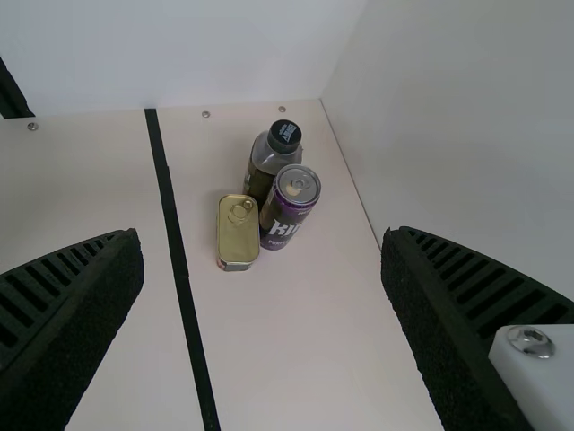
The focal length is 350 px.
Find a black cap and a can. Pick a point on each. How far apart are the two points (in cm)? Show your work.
Black cap: at (283, 136), depth: about 41.7 cm
Can: at (296, 190), depth: about 40.8 cm
Offset across the image: about 6.6 cm
Depth offset = 41.7 - 40.8 = 0.9 cm
Distance = sqrt(offset across the image^2 + depth offset^2) = sqrt(6.6^2 + 0.9^2) = 6.7 cm
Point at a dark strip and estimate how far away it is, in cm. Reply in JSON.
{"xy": [162, 170], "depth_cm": 54.1}
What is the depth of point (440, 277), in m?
0.087
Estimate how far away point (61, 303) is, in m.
0.076
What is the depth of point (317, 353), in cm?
48.2
